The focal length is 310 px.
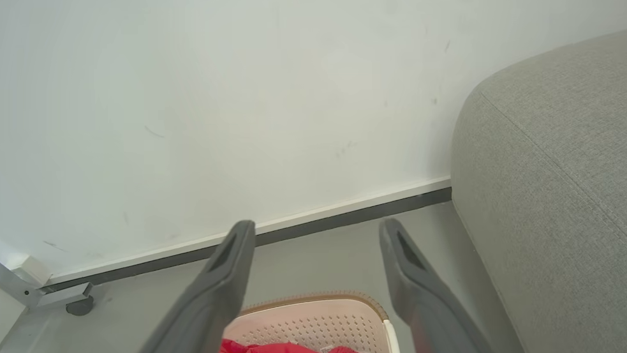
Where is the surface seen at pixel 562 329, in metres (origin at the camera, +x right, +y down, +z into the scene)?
(0.224, 0.136, 0.249)

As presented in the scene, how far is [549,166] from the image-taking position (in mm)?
304

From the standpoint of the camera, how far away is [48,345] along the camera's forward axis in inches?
30.49

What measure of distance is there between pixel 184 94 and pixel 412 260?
0.629 metres

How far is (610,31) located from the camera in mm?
540

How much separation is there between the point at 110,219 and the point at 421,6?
0.822 m

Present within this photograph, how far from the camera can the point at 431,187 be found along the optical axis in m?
0.705

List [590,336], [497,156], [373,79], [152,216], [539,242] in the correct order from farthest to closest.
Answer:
[152,216] > [373,79] > [497,156] > [539,242] > [590,336]

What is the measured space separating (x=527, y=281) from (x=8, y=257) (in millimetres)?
1196

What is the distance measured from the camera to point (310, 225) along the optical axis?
0.782 metres

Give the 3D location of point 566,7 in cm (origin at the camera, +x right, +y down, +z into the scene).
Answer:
(42.3, -28.4, 53.0)

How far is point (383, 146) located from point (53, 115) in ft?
2.209

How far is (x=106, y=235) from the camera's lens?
2.684 ft

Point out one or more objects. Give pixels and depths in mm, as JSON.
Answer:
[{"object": "basket", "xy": [315, 324], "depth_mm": 500}]

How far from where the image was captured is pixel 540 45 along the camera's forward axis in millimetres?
561

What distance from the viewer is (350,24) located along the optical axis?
562 mm

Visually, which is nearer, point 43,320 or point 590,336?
point 590,336

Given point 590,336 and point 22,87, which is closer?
point 590,336
